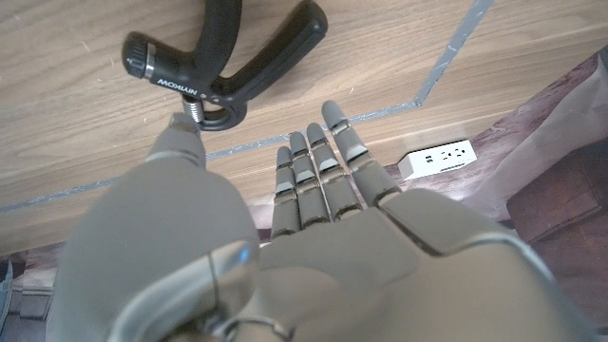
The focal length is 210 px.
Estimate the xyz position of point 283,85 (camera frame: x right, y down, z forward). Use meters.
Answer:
(-0.016, -0.082, 0.212)

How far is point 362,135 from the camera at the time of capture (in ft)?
1.143

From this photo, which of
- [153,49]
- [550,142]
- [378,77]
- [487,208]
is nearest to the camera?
[153,49]

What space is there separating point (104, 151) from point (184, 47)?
18.7cm

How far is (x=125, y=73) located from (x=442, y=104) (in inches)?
14.56

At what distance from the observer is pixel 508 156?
18.84 inches

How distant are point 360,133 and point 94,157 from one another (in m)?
0.359

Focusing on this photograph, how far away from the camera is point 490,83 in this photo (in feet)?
0.914

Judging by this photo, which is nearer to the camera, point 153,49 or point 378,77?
point 153,49

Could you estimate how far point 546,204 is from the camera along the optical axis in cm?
43.7

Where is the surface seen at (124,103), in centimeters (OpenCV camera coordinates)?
(-15.7, -6.0, 19.2)

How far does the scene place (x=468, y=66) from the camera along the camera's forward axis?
239mm

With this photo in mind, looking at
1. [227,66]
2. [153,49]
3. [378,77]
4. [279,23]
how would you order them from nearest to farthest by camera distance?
[153,49], [279,23], [227,66], [378,77]

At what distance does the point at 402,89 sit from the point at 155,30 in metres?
0.247

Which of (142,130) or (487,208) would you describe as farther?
(487,208)

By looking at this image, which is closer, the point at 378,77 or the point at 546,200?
the point at 378,77

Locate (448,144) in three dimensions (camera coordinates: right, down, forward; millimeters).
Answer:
(324, -62, 460)

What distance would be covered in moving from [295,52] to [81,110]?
0.199 metres

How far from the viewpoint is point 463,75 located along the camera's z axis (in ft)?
0.831

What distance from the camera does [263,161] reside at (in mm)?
365

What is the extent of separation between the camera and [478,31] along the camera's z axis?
0.195m

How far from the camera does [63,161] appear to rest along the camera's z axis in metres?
0.256
